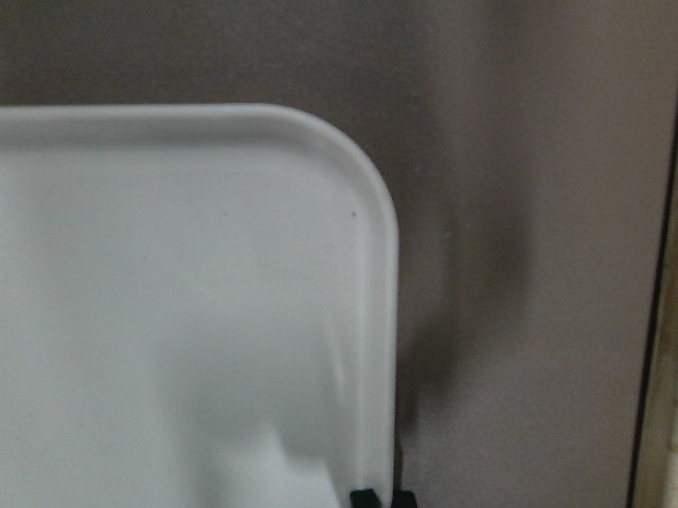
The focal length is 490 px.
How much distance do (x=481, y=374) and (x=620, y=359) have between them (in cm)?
4.6

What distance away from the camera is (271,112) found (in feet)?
0.422

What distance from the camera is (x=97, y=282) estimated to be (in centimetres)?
13.7

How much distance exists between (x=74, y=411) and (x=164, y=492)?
3.8cm

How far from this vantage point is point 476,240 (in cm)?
14.3

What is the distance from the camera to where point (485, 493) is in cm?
16.5

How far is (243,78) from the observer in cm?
12.6

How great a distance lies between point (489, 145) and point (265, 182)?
0.208 ft

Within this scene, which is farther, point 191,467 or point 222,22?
point 191,467

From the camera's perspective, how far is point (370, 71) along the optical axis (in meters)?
0.129

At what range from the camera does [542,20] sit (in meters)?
0.130

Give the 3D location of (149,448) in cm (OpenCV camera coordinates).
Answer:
(-5.8, 6.0, 14.9)

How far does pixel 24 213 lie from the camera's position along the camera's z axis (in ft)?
0.429

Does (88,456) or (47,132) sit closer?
(47,132)

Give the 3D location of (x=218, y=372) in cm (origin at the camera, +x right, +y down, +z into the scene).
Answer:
(-3.6, 3.6, 14.6)

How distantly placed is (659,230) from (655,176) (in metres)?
0.017

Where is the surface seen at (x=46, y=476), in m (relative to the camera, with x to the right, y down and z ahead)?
(-0.090, 0.069, 0.149)

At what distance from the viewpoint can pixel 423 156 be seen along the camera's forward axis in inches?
5.34

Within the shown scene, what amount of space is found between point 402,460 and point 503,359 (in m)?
0.046

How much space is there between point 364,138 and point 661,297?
0.341 feet

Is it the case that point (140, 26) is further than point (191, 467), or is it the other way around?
point (191, 467)
